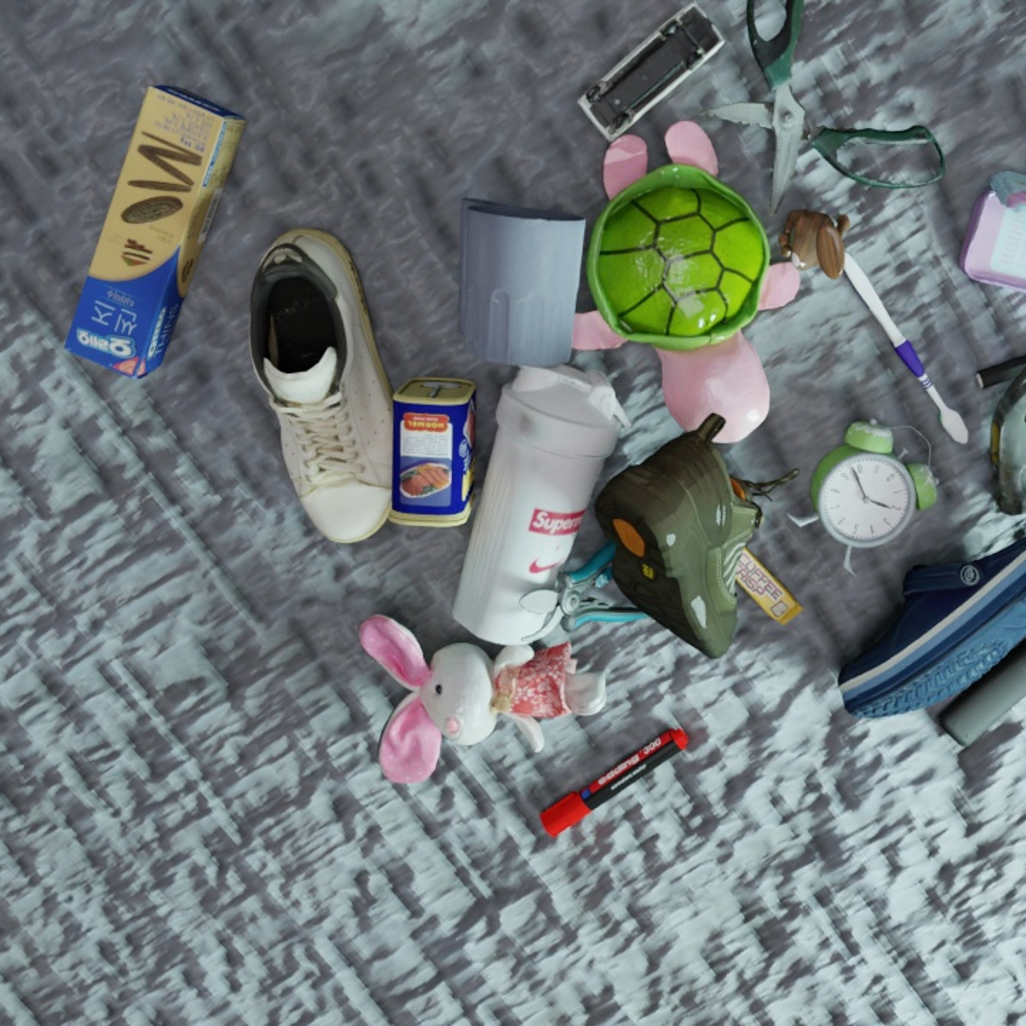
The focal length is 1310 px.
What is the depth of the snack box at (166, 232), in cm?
95.3
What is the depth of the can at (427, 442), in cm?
98.5
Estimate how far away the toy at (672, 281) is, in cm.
97.9
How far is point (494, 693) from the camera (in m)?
1.019
